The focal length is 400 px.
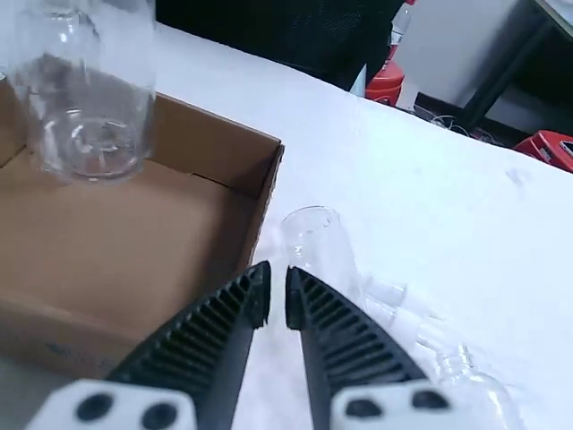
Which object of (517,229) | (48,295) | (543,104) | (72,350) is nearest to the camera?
(72,350)

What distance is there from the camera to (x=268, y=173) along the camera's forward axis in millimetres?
264

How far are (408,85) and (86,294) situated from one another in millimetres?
2157

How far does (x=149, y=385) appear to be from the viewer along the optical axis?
0.270 feet

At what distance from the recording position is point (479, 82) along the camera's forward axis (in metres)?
2.080

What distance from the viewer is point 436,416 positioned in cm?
6.8

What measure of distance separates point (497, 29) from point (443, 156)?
184.0cm

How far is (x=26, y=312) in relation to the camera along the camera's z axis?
14.2 cm

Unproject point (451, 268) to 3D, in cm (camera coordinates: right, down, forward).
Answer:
(11.9, 4.0, 30.8)

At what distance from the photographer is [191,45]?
401 millimetres

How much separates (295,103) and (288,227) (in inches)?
6.75

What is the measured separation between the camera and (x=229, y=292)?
12.3cm

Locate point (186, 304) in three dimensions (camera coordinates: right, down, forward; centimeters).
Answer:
(-5.7, 4.7, 21.4)

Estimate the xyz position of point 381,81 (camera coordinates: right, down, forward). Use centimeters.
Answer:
(27.9, -43.2, 130.1)

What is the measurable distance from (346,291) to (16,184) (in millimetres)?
200

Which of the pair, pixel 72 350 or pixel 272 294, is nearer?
pixel 72 350

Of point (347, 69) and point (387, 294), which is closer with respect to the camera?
point (387, 294)

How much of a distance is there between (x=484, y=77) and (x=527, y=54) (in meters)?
0.281

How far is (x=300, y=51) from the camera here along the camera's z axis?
0.587m

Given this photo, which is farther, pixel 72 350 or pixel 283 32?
pixel 283 32

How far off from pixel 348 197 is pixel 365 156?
0.214 ft

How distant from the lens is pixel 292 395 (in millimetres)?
207

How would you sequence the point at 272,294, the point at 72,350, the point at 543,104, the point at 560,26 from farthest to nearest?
1. the point at 543,104
2. the point at 560,26
3. the point at 272,294
4. the point at 72,350
